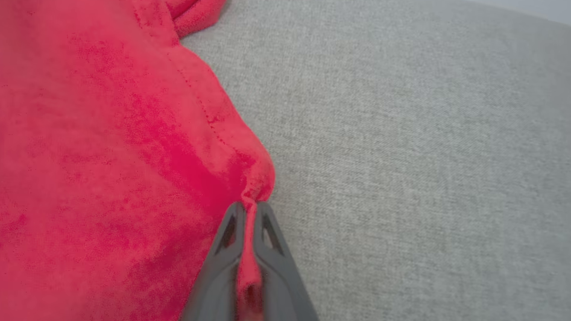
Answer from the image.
Query: How far is it from the spot at pixel (377, 180) over to the spot at pixel (525, 134) (centimeters)? Just the number.
Result: 9.3
Query: Which sits in front relative to the camera, the spot at pixel (377, 180) or the spot at pixel (239, 223)?
Result: spot at pixel (239, 223)
Query: Depth reading at the spot at pixel (137, 150) (centimeters)? Just the number.
Result: 10.9
Query: Which one is more distant from the lens: the spot at pixel (271, 180) or the spot at pixel (525, 134)?
Result: spot at pixel (525, 134)
Query: What's the z-distance of the spot at pixel (292, 185) from the camera (centimeters)? Just the number.
Result: 11.8
Query: Work out how far the spot at pixel (271, 180) is from the spot at pixel (292, 185). In centimeters, please. Just the number.
Result: 1.0
Query: Measure the spot at pixel (137, 150) to the spot at pixel (239, 223), straight line. In centimeters, please. Just the number.
Result: 5.3
